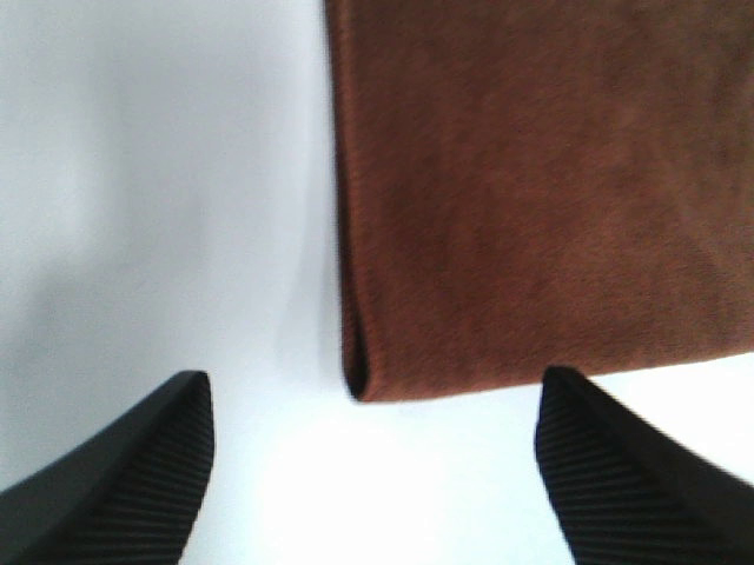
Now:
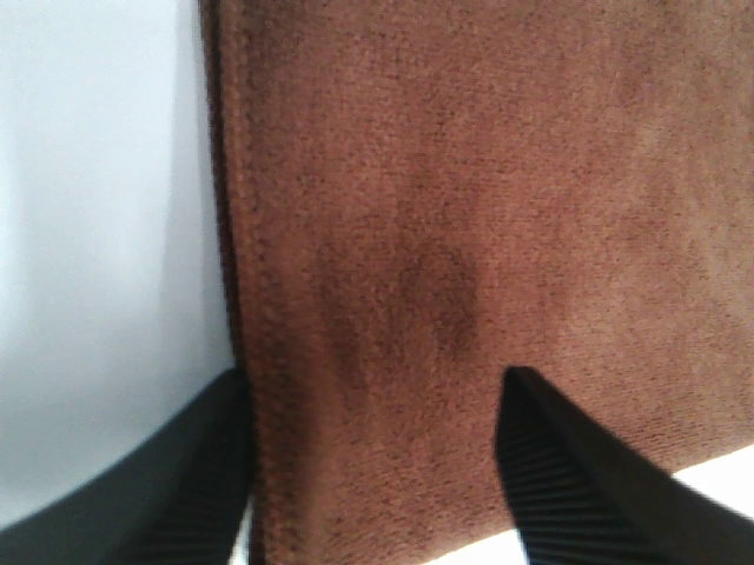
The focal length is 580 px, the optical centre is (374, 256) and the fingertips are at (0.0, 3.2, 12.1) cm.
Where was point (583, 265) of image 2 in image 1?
[581, 203]
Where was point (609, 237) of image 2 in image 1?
[601, 184]
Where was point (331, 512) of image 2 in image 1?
[407, 344]
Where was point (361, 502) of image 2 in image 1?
[426, 342]
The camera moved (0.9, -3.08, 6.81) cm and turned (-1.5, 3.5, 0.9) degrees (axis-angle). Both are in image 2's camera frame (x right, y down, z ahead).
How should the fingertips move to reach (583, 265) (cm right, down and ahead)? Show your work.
Match in image 1: (581, 203)
Lens distortion: small
Without the rotation = (581, 203) rotated by (1.5, -3.5, -0.9) degrees = (541, 186)
Parallax in y = 186 − 265 = -79 px
Pixels from centre = 186 − 256 = -70 px
Depth = (focal length × move down − pixels from centre × move ahead) ÷ parallax = (580 × (-3.08) − (-70) × 6.81) ÷ (-79) = (-1786.4 − (-476.7)) ÷ (-79) = -1309.7 ÷ (-79) = 16.6 cm
Right of the camera = (x − centre x) × depth ÷ focal length = (583 − 374) × 16.6 ÷ 580 = 6.0 cm
Down from the camera = (y − centre y) × depth ÷ focal length = (265 − 256) × 16.6 ÷ 580 = 0.3 cm
Offset = (right, down, depth) − fingertips = (6.0, 0.3, 16.6) − (0.0, 3.2, 12.1) = (6.0, -2.9, 4.5) cm
Between the fingers? no
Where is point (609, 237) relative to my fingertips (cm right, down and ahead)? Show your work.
Match in image 1: (601, 184)
Lens distortion: small
Without the rotation = (601, 184) rotated by (1.5, -3.5, -0.9) degrees = (561, 167)
Parallax in y = 167 − 237 = -70 px
Pixels from centre = 167 − 256 = -89 px
Depth = (focal length × move down − pixels from centre × move ahead) ÷ parallax = (580 × (-3.08) − (-89) × 6.81) ÷ (-70) = (-1786.4 − (-606.09)) ÷ (-70) = -1180.31 ÷ (-70) = 16.9 cm
Right of the camera = (x − centre x) × depth ÷ focal length = (609 − 374) × 16.9 ÷ 580 = 6.8 cm
Down from the camera = (y − centre y) × depth ÷ focal length = (237 − 256) × 16.9 ÷ 580 = -0.6 cm
Offset = (right, down, depth) − fingertips = (6.8, -0.6, 16.9) − (0.0, 3.2, 12.1) = (6.8, -3.8, 4.8) cm
Between the fingers? no
